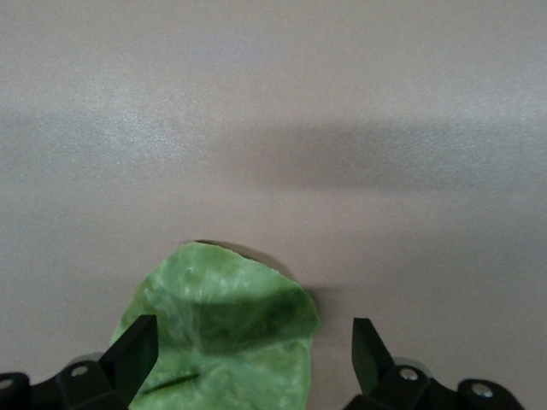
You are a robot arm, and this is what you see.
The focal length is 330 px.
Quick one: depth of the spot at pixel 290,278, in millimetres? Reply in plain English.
About 171 millimetres from the camera.

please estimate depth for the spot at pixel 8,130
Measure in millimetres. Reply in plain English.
I'd estimate 157 millimetres.

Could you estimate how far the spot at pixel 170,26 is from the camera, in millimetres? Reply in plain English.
I'd say 149 millimetres.

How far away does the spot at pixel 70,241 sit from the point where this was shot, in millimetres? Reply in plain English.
Approximately 167 millimetres.

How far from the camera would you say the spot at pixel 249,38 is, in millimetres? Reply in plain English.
Somewhere near 150 millimetres.

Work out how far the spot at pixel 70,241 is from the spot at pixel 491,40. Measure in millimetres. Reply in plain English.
About 223 millimetres.

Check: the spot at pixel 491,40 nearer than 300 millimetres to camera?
Yes.

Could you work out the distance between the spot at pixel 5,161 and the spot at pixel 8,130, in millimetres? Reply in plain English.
approx 15 millimetres

